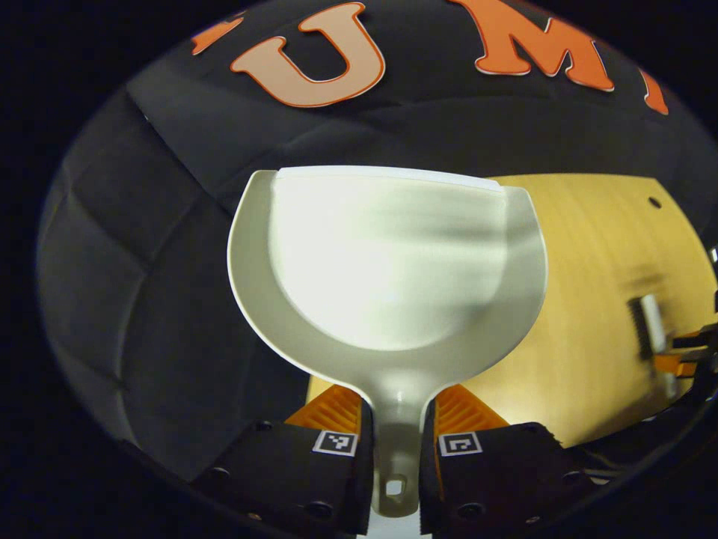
How far is the pale dustpan at (386, 262) from where the picture was taken, in mm? Answer in JSON.
=> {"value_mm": 160}
The surface at (449, 323) — depth, in mm? Answer in JSON.
=> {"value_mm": 148}
How far does the camera sit from the surface at (495, 263), in mm? Answer in JSON.
=> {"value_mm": 151}
Tell me how far it is between the pale dustpan at (386, 262) and the surface at (495, 263). In mm, please. Answer in JSON.
=> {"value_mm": 79}
